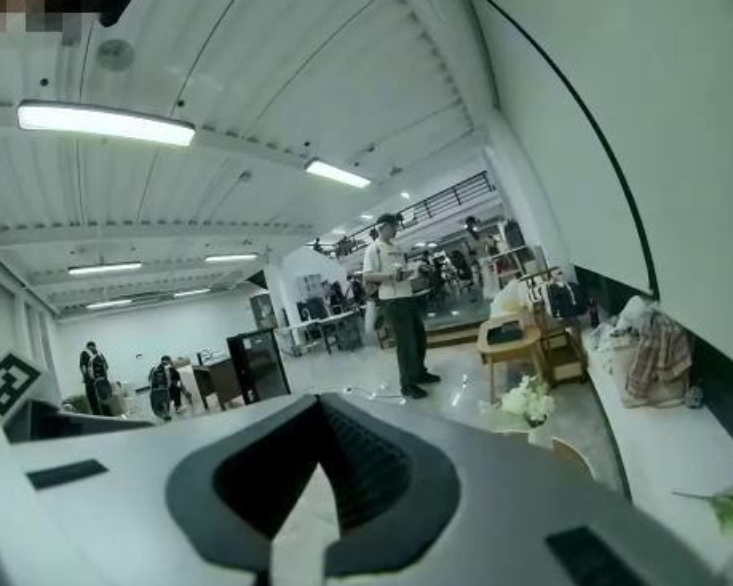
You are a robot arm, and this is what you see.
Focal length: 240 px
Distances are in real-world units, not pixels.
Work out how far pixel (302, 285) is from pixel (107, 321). ~4.56 meters
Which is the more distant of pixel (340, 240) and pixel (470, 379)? pixel (340, 240)
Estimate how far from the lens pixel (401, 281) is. ~2.35 meters
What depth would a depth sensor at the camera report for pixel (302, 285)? ~5.01 meters
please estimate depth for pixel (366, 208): ~4.50 meters
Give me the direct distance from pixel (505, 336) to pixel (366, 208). ~3.50 meters
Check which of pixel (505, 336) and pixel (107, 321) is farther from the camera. pixel (107, 321)
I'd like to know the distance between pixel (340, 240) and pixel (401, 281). ~3.37 meters
